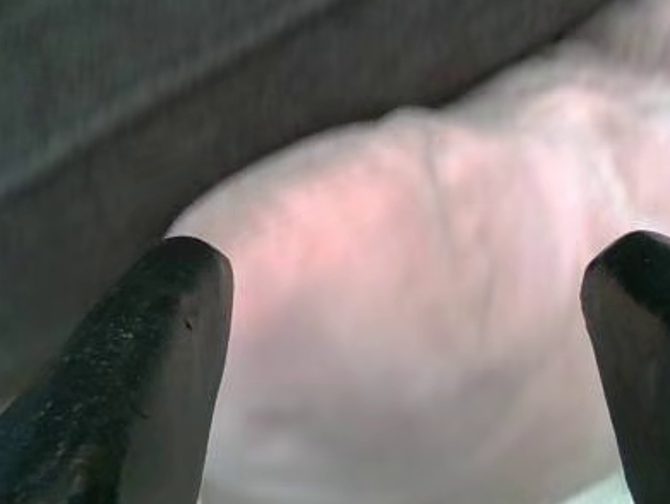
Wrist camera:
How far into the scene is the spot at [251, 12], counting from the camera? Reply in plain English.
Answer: It's roughly 6.1 inches from the lens.
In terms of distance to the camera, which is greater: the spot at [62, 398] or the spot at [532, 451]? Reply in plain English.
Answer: My answer is the spot at [532, 451].
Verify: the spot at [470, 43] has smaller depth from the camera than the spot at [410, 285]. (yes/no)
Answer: no
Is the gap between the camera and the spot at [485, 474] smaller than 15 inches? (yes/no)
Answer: yes
